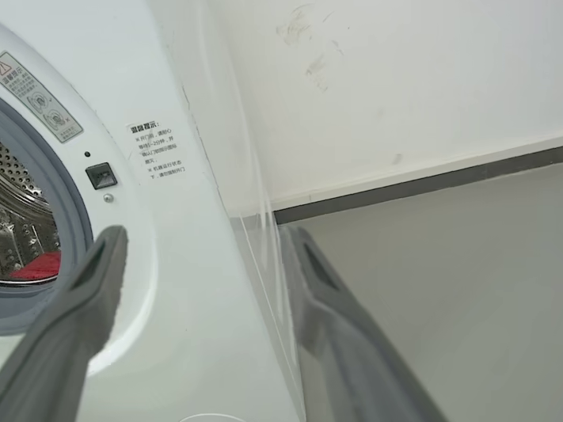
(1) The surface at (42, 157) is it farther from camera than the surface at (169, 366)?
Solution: no
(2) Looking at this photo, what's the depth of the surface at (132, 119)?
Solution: 0.278 m
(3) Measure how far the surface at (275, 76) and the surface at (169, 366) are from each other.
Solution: 0.646 m
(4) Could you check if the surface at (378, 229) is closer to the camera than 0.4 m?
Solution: no
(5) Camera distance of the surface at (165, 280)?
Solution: 0.364 m
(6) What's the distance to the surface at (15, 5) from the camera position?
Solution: 0.229 m
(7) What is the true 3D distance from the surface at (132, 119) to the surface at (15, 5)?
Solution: 0.107 m
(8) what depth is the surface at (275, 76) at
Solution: 0.860 m
